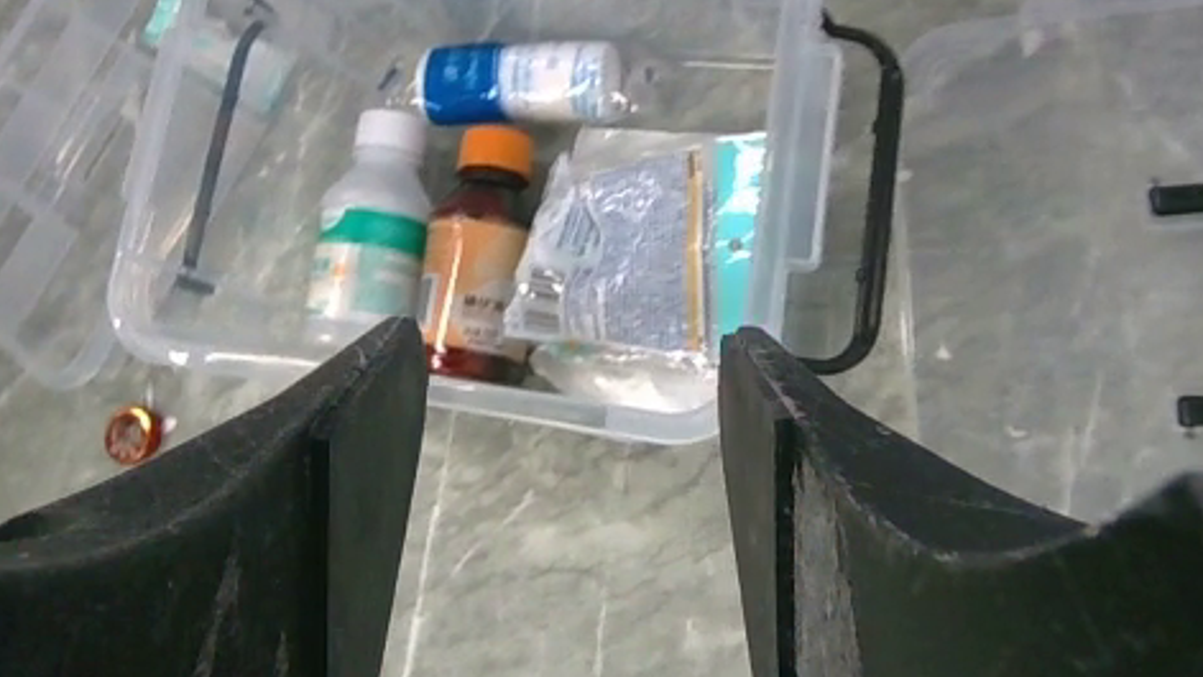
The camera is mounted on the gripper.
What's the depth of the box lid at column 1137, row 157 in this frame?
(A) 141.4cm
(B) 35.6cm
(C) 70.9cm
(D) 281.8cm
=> B
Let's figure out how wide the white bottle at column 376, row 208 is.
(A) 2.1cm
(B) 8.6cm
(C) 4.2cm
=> C
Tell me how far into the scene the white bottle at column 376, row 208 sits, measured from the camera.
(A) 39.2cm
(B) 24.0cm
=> A
